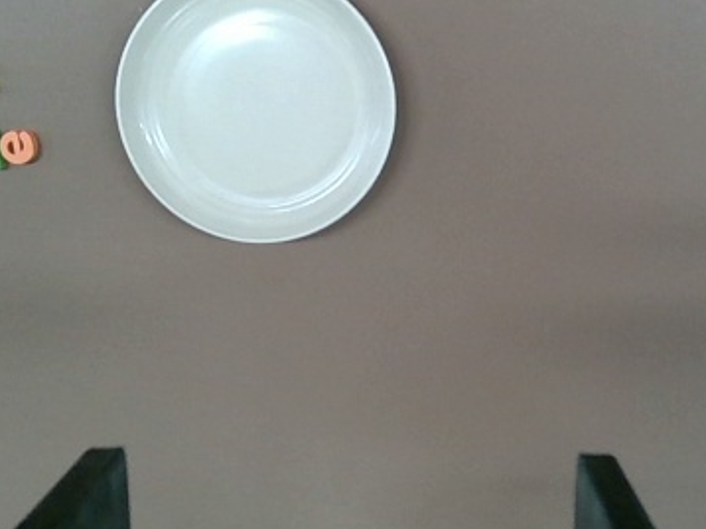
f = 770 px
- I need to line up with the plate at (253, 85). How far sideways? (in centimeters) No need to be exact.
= left: 10
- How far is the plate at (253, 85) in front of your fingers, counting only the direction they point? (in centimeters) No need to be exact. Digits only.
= 41
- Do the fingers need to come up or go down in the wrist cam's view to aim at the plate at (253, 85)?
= up
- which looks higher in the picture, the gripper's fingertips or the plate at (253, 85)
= the plate at (253, 85)
